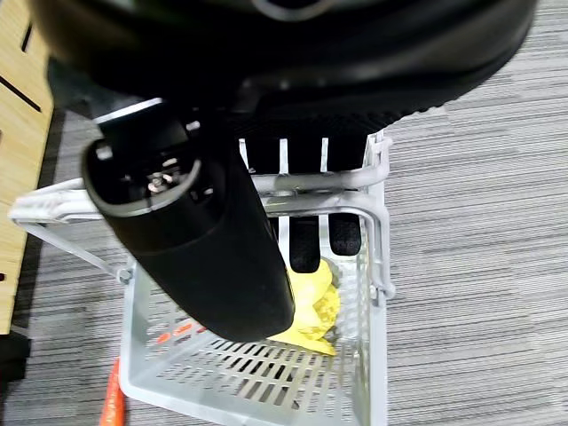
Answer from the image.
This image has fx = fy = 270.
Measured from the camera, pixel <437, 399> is 0.53 m away.
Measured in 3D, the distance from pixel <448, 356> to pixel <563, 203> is 0.49 m.
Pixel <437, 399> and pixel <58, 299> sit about 0.87 m from each other.
